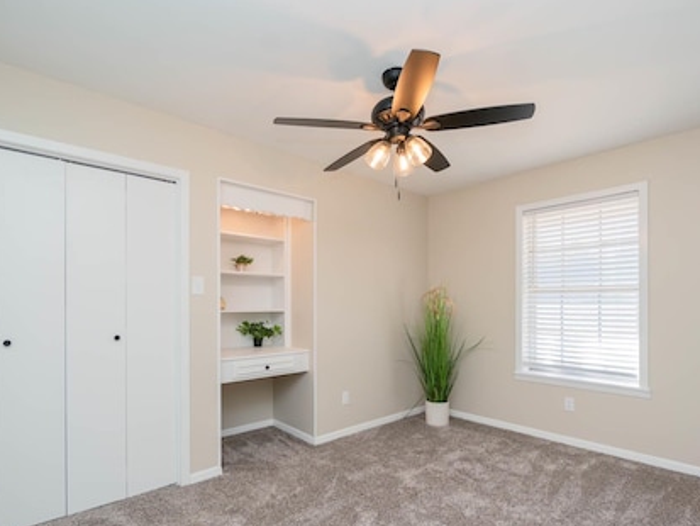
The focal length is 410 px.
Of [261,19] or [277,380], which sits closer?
[261,19]

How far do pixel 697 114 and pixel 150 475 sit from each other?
4.27 m

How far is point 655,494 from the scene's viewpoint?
2.49 m

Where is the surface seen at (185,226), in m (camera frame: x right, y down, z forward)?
(-1.11, -0.22, 2.77)

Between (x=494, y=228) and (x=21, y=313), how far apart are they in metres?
3.77

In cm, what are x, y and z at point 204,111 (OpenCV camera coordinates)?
(-95, -95, 274)

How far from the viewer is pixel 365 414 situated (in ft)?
12.6

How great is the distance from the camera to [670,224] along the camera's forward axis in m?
3.08

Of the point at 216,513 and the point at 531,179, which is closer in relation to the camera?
the point at 216,513

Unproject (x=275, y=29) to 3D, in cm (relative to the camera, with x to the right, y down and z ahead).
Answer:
(-34, -104, 198)

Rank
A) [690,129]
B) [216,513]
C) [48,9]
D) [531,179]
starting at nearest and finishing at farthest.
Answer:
1. [48,9]
2. [216,513]
3. [690,129]
4. [531,179]

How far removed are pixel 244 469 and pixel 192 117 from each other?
2.50m

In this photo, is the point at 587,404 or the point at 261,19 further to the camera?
the point at 587,404

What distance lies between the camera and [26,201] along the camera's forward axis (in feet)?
7.33

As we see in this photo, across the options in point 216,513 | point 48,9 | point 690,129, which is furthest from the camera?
point 690,129

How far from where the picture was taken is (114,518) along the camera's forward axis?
2.19 meters

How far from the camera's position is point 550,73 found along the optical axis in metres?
2.32

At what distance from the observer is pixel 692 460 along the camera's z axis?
9.21ft

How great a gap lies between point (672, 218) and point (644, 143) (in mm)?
608

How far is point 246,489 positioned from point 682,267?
11.2 ft

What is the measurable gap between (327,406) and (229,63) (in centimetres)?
271

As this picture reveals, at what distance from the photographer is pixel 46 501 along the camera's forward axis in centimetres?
214

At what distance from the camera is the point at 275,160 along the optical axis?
11.0 ft
